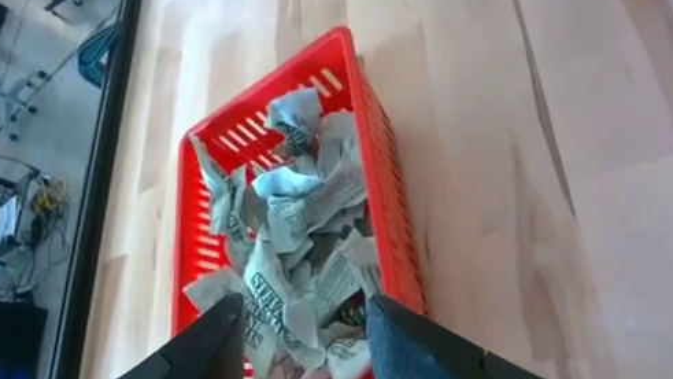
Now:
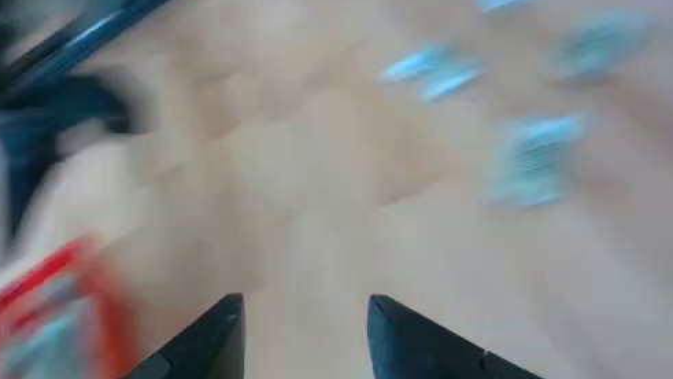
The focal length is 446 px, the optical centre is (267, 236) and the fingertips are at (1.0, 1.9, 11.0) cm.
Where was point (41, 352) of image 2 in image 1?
[269, 217]
